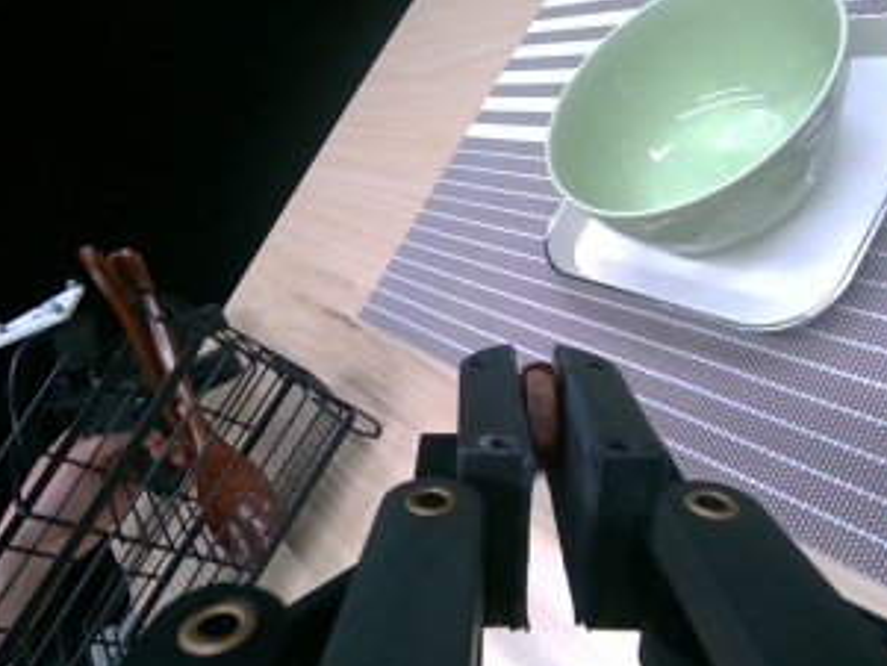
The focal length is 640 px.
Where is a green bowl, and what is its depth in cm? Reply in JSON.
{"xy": [699, 101], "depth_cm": 30.8}
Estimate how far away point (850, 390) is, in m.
0.234
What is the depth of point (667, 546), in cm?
6.7
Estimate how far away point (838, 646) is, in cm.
5.0
